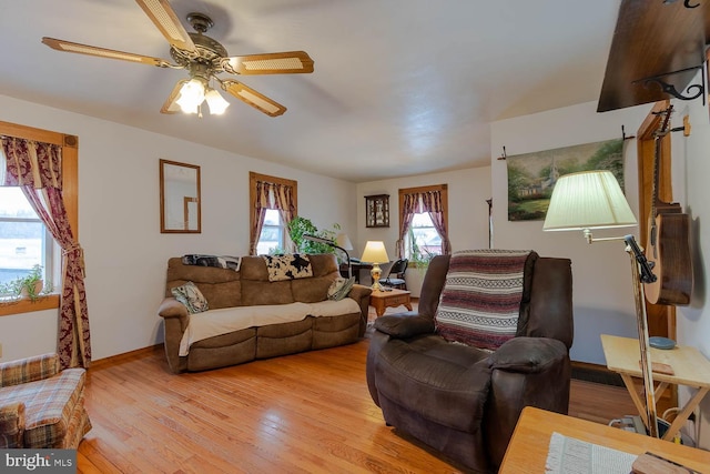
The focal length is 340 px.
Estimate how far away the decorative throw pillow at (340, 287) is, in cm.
403.9
